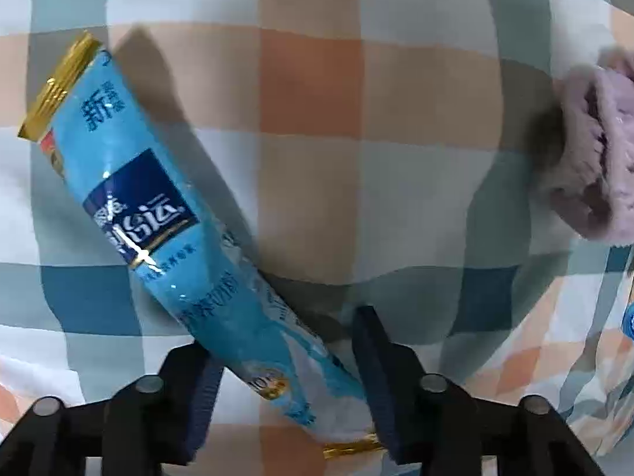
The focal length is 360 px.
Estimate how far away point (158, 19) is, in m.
0.082
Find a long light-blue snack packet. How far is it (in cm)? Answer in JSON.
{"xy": [86, 120], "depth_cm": 7.4}
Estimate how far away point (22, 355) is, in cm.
10.2
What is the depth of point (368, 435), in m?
0.126
